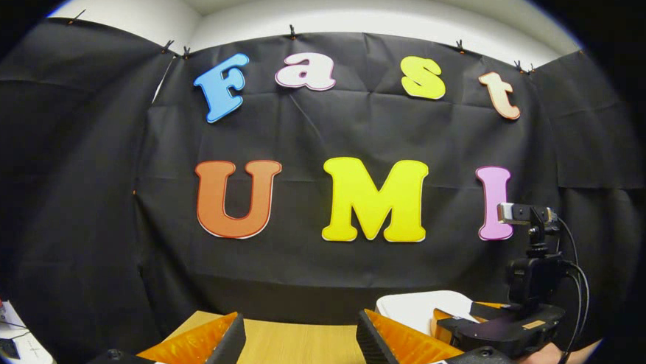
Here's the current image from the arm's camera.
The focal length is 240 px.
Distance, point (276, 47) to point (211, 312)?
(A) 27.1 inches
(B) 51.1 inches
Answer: (B) 51.1 inches
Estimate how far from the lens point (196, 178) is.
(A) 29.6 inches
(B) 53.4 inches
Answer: (A) 29.6 inches
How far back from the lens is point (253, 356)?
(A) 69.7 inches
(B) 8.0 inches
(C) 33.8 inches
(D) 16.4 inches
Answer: (D) 16.4 inches
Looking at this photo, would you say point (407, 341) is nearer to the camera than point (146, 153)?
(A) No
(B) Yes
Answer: (B) Yes
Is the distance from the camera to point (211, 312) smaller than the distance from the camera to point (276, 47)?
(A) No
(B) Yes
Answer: (B) Yes
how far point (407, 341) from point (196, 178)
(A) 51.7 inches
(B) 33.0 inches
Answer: (B) 33.0 inches
